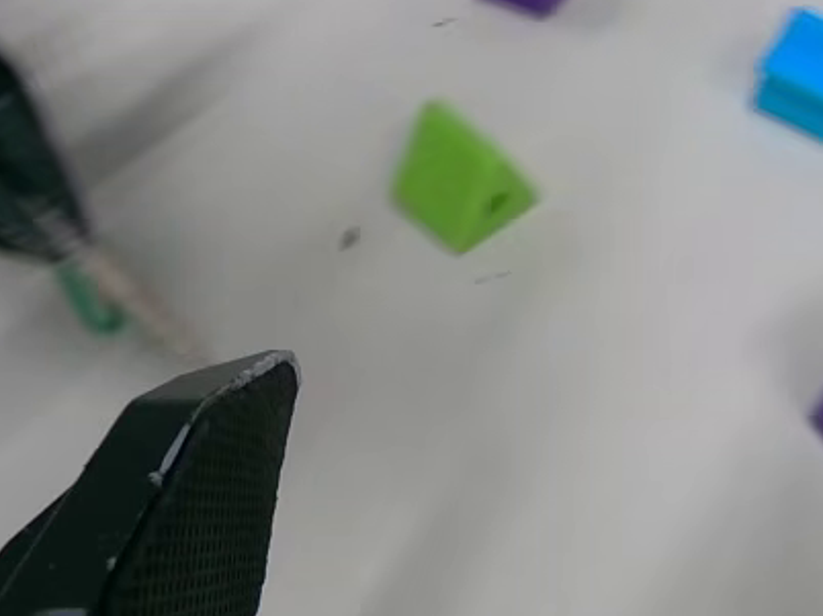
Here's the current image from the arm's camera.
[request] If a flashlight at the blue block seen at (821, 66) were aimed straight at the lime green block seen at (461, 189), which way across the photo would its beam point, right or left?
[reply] left
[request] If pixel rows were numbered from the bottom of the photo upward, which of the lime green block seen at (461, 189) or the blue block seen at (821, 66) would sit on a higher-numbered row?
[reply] the blue block
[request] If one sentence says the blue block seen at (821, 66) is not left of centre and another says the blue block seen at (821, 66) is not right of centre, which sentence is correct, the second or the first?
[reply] the first
